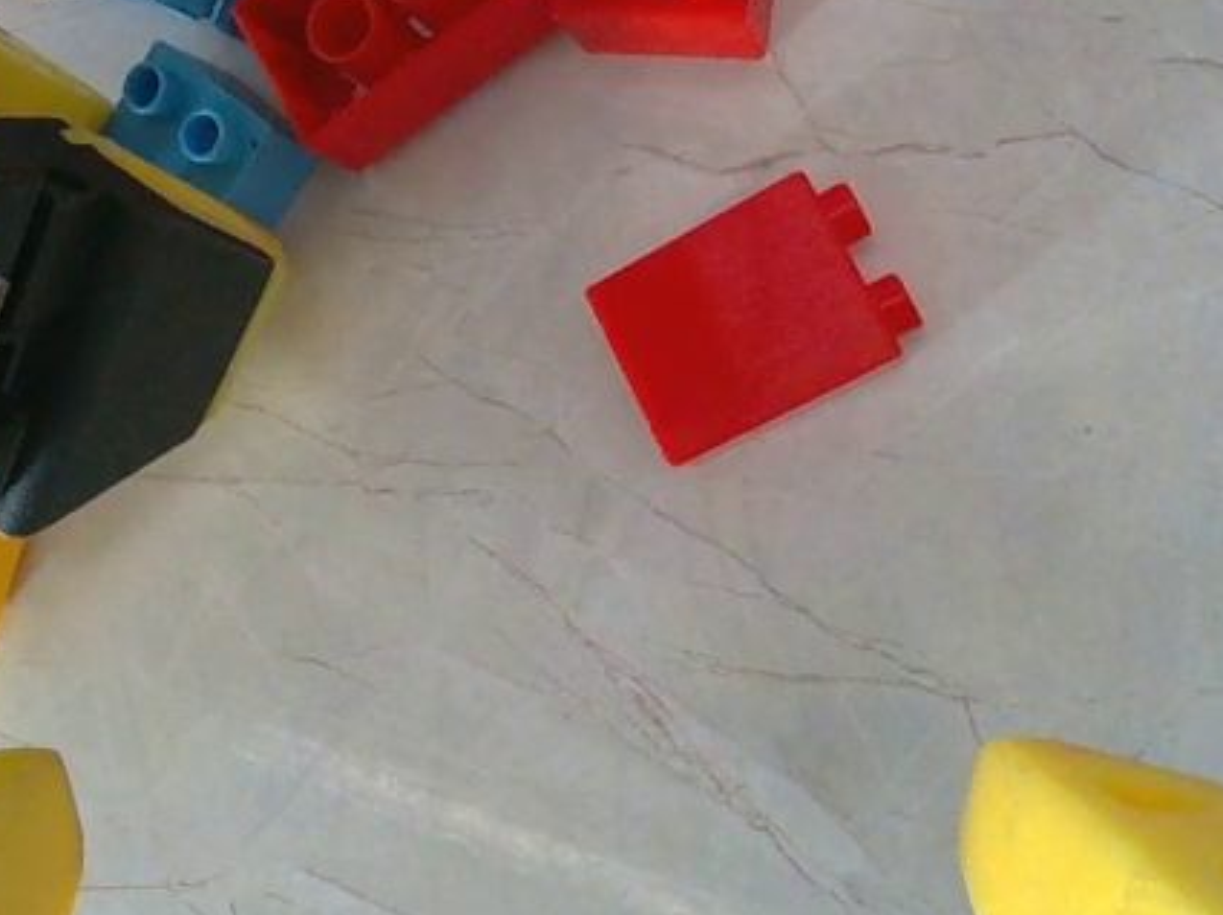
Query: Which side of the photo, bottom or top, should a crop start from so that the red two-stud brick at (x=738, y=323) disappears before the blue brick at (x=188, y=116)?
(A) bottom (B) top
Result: A
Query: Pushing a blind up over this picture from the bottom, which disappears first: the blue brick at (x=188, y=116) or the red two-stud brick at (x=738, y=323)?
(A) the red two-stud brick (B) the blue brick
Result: A
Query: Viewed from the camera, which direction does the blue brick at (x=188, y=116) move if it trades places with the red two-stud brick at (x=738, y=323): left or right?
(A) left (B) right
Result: B
